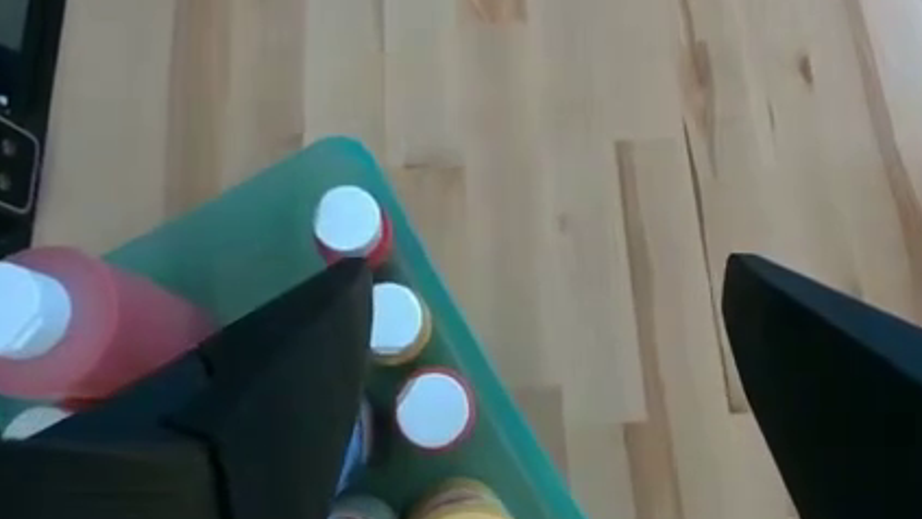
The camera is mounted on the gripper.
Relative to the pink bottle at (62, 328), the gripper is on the right.
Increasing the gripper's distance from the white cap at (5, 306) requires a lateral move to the right.
